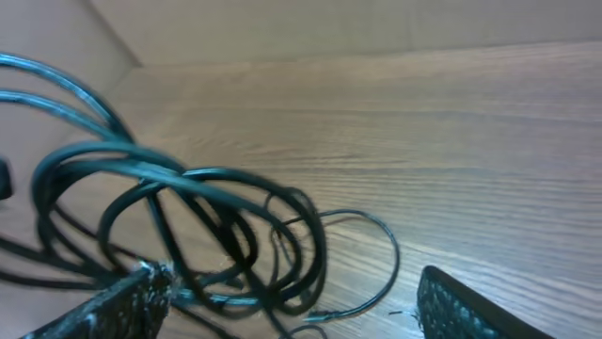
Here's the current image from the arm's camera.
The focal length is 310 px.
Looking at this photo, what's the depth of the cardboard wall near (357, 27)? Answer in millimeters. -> 579 mm.
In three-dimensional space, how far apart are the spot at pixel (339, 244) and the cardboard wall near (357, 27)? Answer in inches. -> 16.3 in.
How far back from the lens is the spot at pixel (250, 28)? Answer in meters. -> 0.680 m.
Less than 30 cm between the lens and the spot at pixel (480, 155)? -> No.
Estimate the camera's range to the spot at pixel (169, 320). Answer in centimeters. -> 40.7 cm.
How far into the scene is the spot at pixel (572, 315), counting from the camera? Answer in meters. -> 0.274 m.
